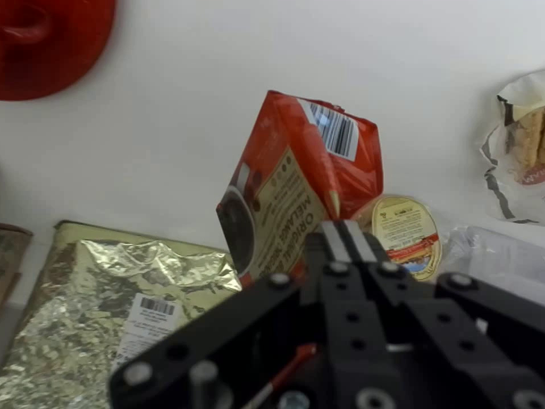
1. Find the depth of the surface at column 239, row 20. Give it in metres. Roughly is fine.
Looks like 0.39 m.
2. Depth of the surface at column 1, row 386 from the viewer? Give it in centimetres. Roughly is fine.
I'd estimate 45 cm.
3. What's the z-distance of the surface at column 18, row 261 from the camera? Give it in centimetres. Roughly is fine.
Somewhere near 56 cm.
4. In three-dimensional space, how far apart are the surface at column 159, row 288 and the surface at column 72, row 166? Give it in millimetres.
Roughly 192 mm in a straight line.
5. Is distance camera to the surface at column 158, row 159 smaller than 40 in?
yes
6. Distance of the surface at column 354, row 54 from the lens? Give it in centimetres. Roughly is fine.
Around 41 cm.
